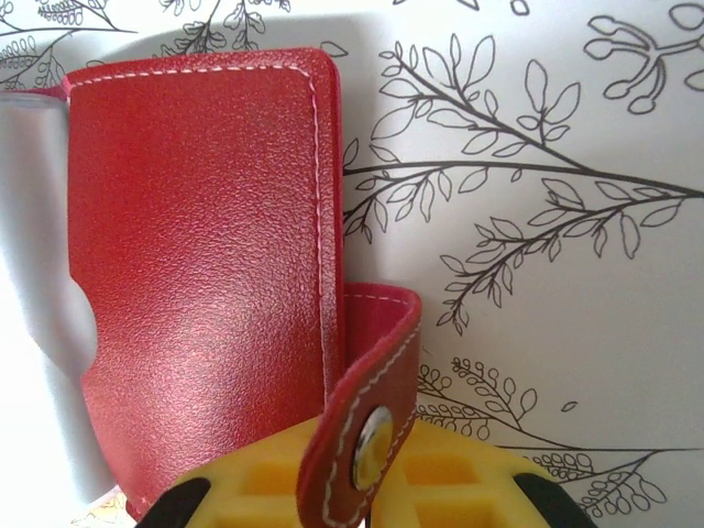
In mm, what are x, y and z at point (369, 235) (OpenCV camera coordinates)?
(3, -5, 84)

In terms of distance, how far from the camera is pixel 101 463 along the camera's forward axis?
0.104m

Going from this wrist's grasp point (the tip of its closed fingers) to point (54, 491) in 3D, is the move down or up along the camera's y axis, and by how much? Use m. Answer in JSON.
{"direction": "down", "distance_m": 0.020}

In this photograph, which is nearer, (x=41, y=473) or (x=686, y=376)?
(x=686, y=376)

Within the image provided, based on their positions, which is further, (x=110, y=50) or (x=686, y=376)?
(x=110, y=50)

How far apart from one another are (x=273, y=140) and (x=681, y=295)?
0.235 ft

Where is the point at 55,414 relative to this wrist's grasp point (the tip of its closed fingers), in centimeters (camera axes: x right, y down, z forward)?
(-7.1, -0.1, 0.6)

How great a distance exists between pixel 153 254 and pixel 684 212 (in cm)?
9.3

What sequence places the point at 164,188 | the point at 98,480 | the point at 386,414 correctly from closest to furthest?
the point at 386,414 → the point at 164,188 → the point at 98,480

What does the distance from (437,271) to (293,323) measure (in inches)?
1.13

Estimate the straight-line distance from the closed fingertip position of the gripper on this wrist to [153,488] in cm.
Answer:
5.1

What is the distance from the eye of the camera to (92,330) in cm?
9.6

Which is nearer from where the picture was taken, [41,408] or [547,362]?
[547,362]

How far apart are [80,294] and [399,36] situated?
8.6cm

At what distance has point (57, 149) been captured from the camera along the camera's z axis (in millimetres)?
89

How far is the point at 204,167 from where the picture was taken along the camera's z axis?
8.0 centimetres

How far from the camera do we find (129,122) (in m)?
0.083

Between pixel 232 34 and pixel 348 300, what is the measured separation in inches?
2.29

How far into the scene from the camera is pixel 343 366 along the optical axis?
8.2cm

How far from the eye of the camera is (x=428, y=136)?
0.250 ft

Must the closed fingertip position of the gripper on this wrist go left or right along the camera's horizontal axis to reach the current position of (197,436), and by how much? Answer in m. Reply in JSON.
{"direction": "left", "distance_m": 0.035}

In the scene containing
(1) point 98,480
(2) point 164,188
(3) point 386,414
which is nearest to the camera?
(3) point 386,414

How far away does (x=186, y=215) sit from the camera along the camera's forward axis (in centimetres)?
8.2

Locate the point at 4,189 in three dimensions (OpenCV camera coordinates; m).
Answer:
(-0.071, -0.015, 0.086)

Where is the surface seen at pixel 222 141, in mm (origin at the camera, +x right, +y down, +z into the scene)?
(-24, -22, 78)

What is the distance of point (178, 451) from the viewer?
9.3 centimetres
